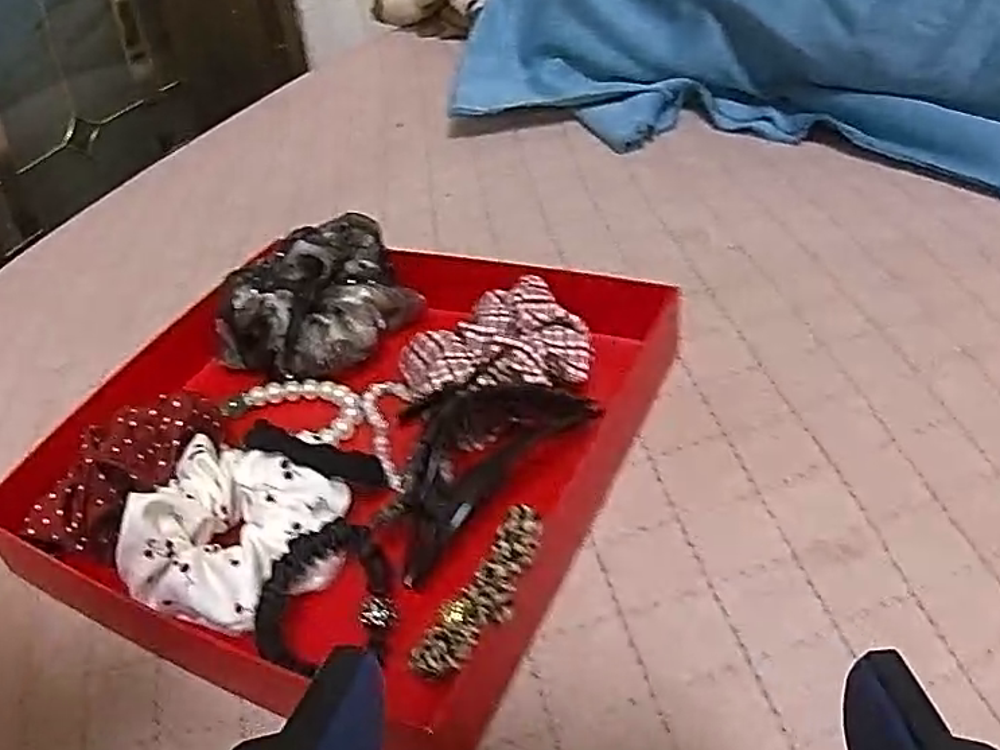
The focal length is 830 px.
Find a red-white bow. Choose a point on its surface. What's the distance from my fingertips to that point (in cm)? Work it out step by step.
Where the fingertips would meet: pixel (620, 670), depth ≈ 12.9 cm
Red-white bow: pixel (514, 342), depth ≈ 33.9 cm
Forward = object depth − fingertip depth = 33.9 − 12.9 = 21.0 cm
Right of the fingertips ≈ -4.2 cm
Down from the fingertips ≈ -7.8 cm
Distance = √(forward² + right² + down²) = √(21.0² + (-4.2)² + (-7.8)²) = 22.8 cm
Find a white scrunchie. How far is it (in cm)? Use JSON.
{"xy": [218, 535], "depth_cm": 28.5}
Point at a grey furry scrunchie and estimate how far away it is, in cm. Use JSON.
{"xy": [310, 302], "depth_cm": 36.5}
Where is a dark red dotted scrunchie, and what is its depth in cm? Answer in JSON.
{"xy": [116, 477], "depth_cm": 26.5}
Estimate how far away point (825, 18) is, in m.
0.530
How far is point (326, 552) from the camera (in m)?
0.267
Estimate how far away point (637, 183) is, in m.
0.532
